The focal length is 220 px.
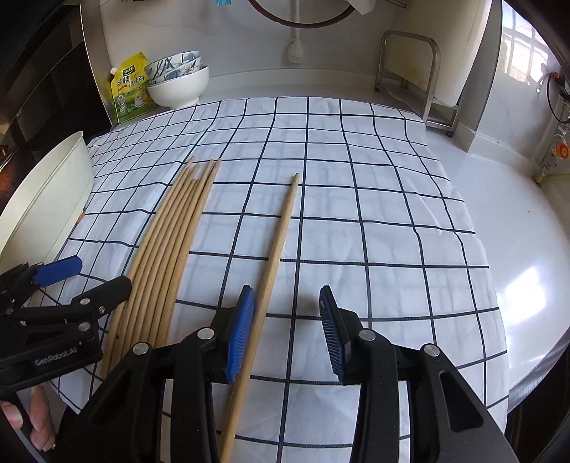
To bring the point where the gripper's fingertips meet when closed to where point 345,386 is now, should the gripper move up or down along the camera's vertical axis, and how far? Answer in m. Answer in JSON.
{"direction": "down", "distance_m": 0.042}

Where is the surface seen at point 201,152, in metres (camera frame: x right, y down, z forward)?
(-0.102, -0.109, 0.234)

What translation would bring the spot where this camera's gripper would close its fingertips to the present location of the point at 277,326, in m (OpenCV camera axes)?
(-0.006, 0.012, -0.008)

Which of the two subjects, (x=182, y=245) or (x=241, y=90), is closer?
(x=182, y=245)

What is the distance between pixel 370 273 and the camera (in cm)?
13.8

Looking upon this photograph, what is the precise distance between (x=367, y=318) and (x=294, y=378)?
56 mm

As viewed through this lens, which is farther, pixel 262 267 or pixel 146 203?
pixel 146 203

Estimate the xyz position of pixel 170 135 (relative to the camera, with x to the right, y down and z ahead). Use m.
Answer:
(-0.178, -0.165, 0.272)

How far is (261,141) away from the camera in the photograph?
9.34 inches

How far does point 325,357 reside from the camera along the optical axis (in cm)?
10.9

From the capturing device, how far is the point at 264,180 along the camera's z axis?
19.5 centimetres

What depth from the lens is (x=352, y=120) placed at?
259mm

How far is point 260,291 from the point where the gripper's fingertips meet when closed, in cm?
1.8

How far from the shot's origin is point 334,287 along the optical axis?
0.440 feet

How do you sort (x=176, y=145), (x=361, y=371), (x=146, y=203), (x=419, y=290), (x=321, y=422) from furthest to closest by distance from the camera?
(x=176, y=145)
(x=146, y=203)
(x=419, y=290)
(x=321, y=422)
(x=361, y=371)

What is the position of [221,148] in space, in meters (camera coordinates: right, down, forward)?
(-0.077, -0.112, 0.234)

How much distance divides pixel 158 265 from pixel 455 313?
220mm

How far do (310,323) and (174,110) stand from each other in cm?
39.8

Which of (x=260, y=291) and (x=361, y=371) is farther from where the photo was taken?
(x=260, y=291)

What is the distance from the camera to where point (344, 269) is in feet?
0.462

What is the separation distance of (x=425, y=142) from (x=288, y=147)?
0.198m

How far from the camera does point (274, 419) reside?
0.089m

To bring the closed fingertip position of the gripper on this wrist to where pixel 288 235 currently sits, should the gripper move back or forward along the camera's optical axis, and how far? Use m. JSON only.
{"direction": "forward", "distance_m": 0.030}

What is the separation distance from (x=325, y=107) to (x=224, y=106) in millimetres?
156

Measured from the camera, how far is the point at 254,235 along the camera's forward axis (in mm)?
160

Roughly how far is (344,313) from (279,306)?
0.047m

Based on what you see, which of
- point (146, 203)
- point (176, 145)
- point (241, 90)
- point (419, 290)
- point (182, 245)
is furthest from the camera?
point (241, 90)
